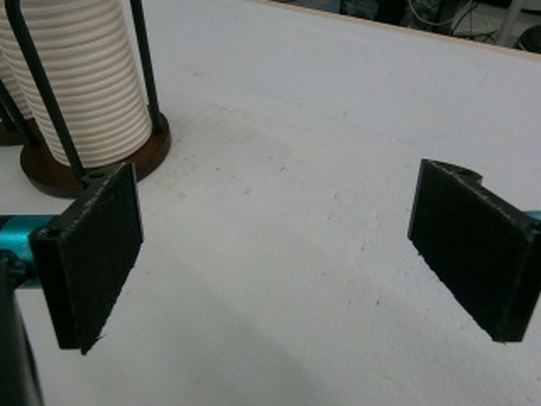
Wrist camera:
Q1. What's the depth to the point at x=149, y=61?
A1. 22.8 centimeters

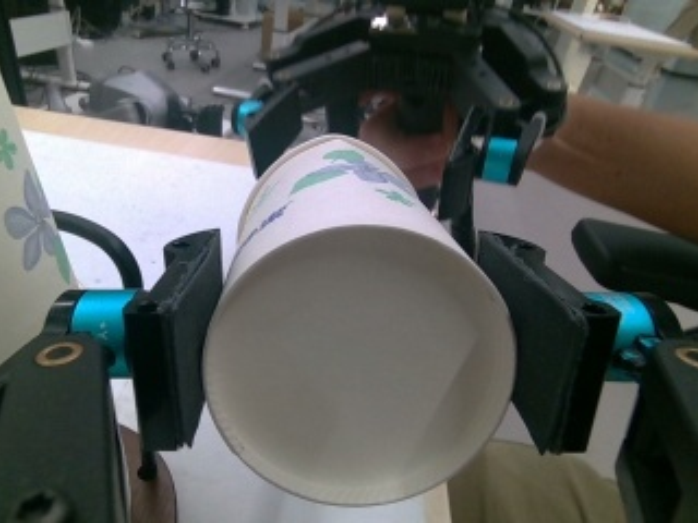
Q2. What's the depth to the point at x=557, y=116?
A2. 18.6 centimeters

